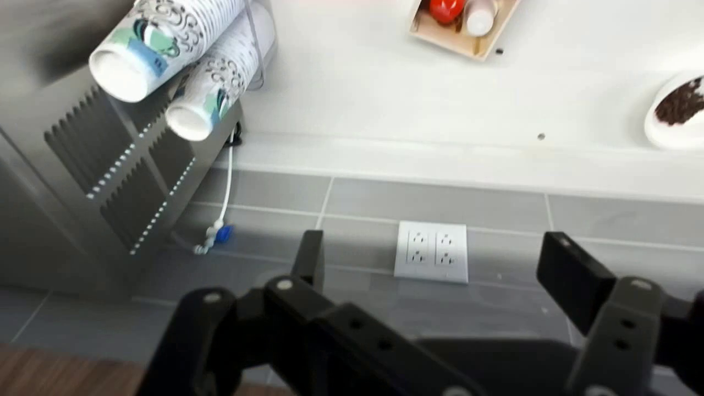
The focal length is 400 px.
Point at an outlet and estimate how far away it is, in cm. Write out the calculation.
Pixel: (430, 250)
Edges: (396, 249), (467, 254)
Apparent span = √((467 - 396)² + (254 - 249)²) = 71 px
Real span ≈ 13.0 cm
Depth = focal length × real span / apparent span = 400 × 13.0 / 71 = 73.2 cm
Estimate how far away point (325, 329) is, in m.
0.089
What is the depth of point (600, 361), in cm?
7.8
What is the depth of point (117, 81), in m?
0.437
